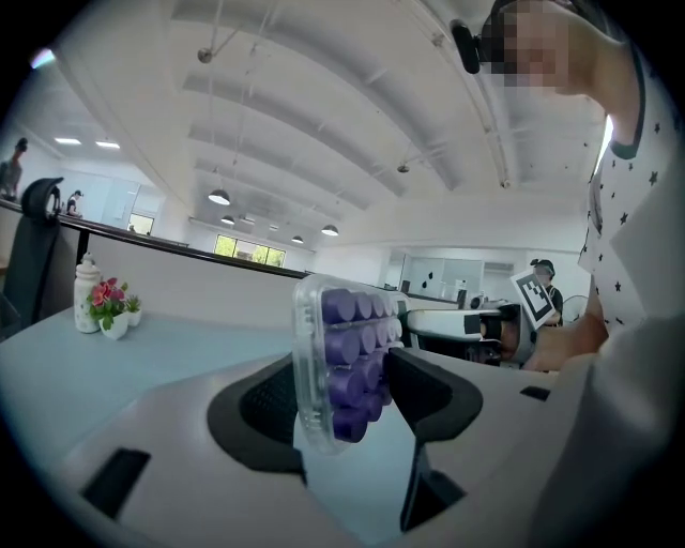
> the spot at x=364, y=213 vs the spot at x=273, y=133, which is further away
Comparing the spot at x=364, y=213 with the spot at x=273, y=133, the object at greater depth is the spot at x=364, y=213.
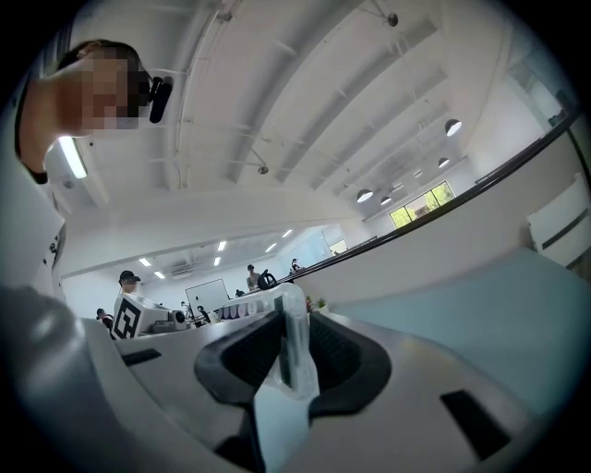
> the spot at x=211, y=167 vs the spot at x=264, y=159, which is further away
Comparing the spot at x=211, y=167 with the spot at x=264, y=159, the object at greater depth is the spot at x=264, y=159.
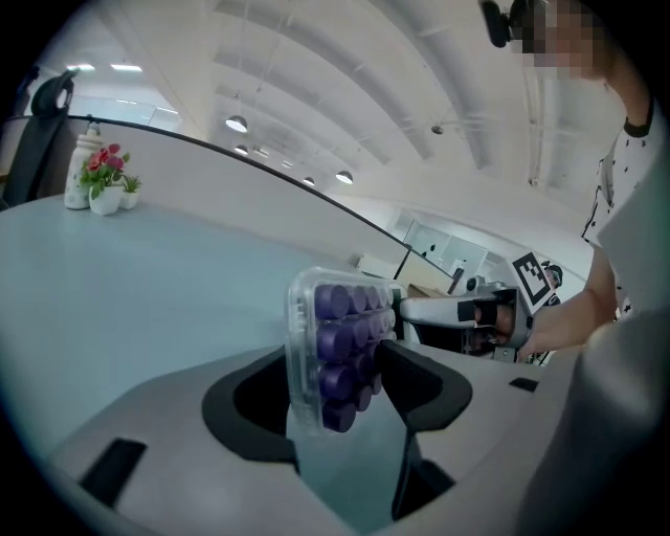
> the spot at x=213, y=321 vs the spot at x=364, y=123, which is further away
Comparing the spot at x=213, y=321 with the spot at x=364, y=123, the object at greater depth is the spot at x=364, y=123.
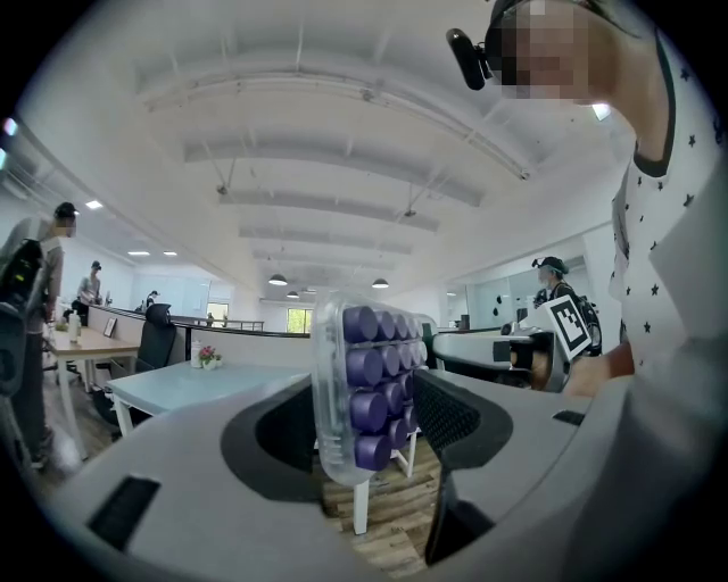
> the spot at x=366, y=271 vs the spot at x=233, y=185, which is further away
Comparing the spot at x=366, y=271 with the spot at x=233, y=185, the object at greater depth is the spot at x=366, y=271.
